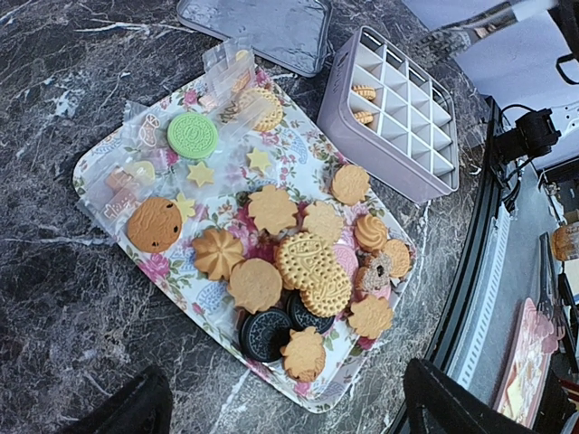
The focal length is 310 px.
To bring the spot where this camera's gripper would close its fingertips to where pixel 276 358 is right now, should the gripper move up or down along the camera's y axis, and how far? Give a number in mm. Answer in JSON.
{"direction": "down", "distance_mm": 57}

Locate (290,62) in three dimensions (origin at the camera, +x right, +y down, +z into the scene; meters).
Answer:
(0.011, -0.180, 0.330)

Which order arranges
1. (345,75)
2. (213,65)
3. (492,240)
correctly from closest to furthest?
(213,65)
(345,75)
(492,240)

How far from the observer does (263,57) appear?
317 mm

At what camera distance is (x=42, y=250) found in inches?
7.21

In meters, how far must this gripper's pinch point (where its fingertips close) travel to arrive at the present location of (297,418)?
0.19

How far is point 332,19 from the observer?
1.327ft

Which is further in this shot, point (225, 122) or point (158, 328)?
point (225, 122)

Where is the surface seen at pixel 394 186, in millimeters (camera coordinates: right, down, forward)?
(135, -38, 353)

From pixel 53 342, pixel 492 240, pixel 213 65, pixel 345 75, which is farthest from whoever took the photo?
pixel 492 240

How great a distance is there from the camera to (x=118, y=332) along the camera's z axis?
197 mm

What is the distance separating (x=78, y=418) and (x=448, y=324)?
41.8 centimetres

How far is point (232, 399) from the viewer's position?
221mm

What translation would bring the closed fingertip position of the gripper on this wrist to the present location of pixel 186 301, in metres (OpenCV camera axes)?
(-0.073, 0.008, 0.126)

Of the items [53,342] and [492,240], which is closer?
[53,342]

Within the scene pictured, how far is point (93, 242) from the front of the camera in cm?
20.4

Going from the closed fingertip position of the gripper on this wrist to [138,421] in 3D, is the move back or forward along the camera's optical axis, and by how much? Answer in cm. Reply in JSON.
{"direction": "back", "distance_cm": 2.4}

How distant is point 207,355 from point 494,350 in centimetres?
45.7

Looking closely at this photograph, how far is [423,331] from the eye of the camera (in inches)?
13.03

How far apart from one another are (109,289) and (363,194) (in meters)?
0.25

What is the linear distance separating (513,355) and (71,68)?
2.434 ft

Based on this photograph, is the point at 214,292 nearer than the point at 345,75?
Yes

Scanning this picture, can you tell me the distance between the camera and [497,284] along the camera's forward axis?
1.423ft

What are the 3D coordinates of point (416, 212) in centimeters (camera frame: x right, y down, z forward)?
(17.2, -0.7, 37.1)

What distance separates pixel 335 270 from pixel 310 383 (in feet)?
0.35

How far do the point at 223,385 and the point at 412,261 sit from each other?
0.24m

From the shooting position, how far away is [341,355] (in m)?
0.27
